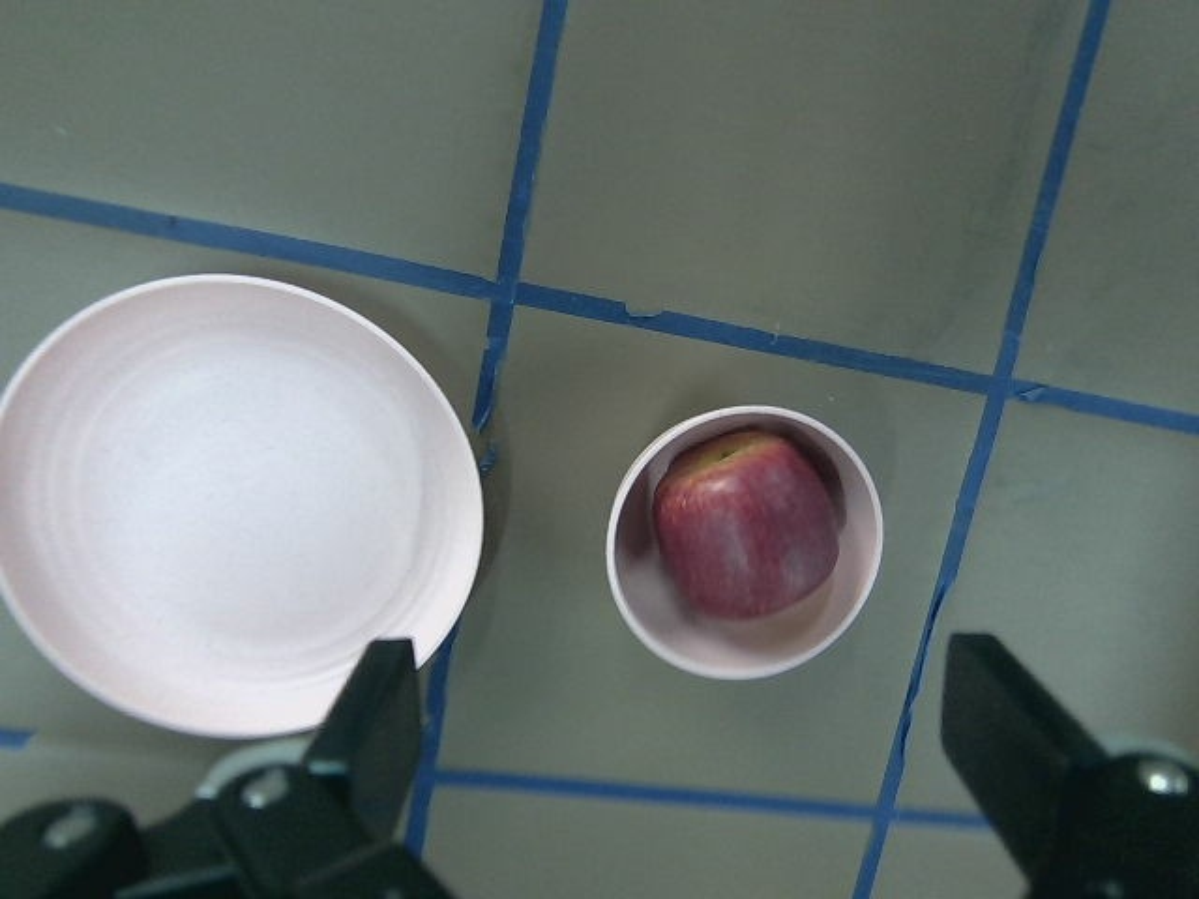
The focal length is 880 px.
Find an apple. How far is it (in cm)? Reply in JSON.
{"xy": [742, 504], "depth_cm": 35.0}
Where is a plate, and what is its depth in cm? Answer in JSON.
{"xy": [244, 497], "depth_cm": 37.5}
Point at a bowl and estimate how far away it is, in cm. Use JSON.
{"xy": [709, 647], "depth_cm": 38.7}
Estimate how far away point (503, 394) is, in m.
0.390
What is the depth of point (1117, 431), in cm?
43.7
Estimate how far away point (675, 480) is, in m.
0.365
